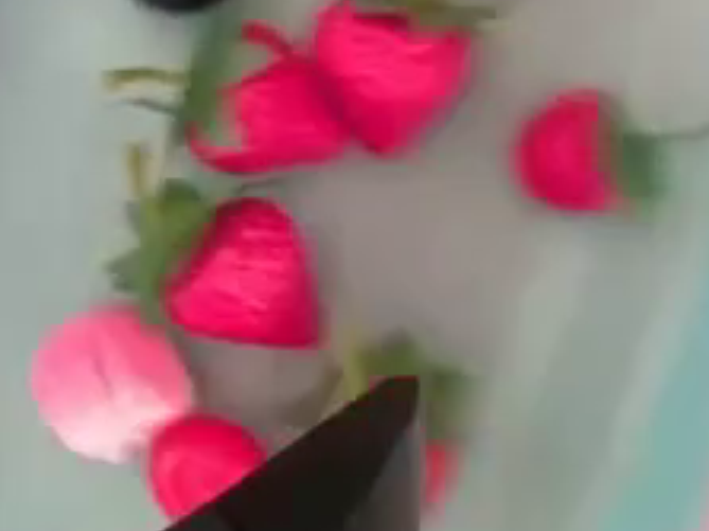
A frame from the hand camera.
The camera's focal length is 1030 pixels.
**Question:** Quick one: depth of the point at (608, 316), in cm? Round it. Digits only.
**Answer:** 23

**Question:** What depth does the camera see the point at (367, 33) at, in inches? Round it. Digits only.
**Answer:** 8

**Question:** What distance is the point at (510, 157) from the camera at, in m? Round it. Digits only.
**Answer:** 0.23

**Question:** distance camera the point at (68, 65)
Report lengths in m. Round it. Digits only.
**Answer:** 0.25

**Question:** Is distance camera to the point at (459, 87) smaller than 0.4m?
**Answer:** yes

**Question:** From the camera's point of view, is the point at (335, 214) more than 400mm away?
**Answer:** no

